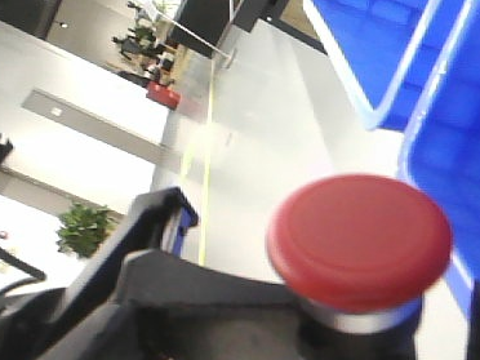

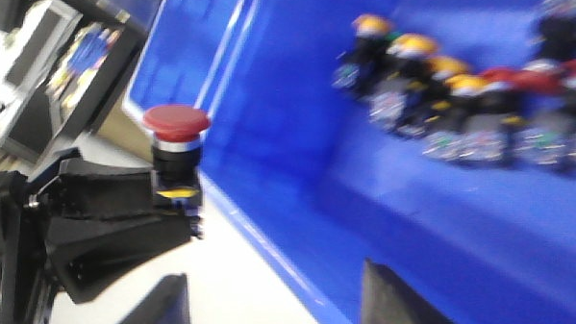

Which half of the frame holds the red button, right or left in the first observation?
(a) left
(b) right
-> (b)
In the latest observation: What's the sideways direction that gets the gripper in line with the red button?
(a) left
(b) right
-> (a)
